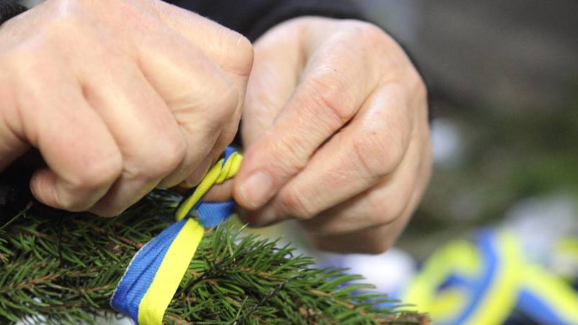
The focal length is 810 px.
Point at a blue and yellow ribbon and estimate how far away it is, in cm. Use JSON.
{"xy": [173, 251], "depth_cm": 33.2}
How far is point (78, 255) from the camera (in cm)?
34.7
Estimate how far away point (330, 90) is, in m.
0.369
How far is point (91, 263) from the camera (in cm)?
34.7
